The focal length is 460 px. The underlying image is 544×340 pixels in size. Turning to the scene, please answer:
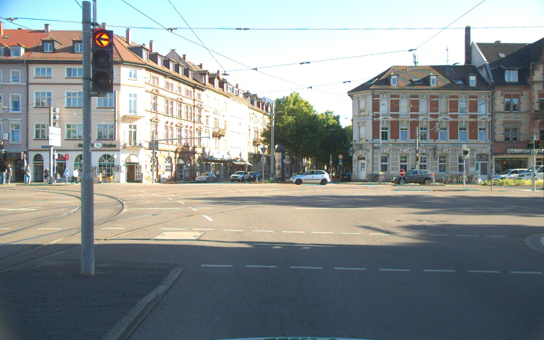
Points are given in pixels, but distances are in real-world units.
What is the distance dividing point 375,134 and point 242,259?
5236 cm

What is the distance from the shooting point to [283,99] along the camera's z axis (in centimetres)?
7092

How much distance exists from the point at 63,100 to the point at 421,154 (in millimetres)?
45513

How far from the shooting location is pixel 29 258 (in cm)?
715

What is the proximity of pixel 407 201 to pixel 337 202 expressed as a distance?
3.48m

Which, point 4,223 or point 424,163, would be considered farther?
point 424,163

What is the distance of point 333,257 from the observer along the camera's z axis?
310 inches

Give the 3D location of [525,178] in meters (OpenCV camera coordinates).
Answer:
(22.89, 0.97, 42.10)

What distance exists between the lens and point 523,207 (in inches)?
706

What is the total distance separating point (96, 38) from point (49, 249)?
3.91 metres

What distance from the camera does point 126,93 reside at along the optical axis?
57.3 meters

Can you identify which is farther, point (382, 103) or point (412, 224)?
point (382, 103)

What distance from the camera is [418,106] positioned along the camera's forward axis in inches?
2284

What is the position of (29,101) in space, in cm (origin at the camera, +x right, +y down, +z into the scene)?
(-3073, -785, 5695)

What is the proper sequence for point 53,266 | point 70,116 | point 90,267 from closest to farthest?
point 90,267 < point 53,266 < point 70,116

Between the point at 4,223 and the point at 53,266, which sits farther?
the point at 4,223

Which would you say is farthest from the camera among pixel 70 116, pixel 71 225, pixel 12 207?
pixel 70 116

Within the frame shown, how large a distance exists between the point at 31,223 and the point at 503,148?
191 feet

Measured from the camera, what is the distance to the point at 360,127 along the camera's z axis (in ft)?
195

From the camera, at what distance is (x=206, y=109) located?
254ft

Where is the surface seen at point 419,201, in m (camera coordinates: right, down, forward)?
(6.38, 1.45, 20.44)

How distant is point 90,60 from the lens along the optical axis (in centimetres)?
615

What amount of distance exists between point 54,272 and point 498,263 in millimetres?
6869
